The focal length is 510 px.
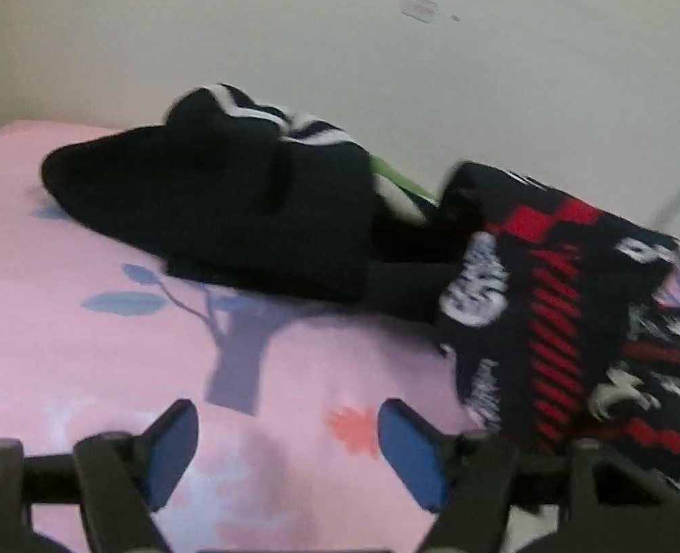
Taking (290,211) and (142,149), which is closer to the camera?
(290,211)

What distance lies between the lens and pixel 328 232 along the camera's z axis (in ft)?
0.93

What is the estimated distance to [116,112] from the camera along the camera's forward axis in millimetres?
516

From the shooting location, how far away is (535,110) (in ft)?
1.72

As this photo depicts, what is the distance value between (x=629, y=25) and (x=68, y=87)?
0.66 meters

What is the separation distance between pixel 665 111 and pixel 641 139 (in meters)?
0.05

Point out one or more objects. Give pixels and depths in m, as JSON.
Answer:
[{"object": "pink bed", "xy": [8, 300], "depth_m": 0.226}]

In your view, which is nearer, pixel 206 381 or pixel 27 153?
pixel 206 381

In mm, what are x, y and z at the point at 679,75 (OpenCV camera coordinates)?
(434, -253, 491)

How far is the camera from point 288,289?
290 millimetres

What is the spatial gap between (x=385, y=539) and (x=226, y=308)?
0.16 metres

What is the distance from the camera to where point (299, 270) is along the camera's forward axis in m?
0.28

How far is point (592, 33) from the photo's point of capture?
47.6cm

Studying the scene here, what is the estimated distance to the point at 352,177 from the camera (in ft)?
1.02

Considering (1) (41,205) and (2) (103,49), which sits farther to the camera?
(2) (103,49)

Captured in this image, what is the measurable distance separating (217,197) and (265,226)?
0.04 m

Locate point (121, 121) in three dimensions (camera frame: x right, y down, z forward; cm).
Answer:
(-25.0, -18.2, 52.1)

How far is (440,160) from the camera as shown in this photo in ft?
1.82
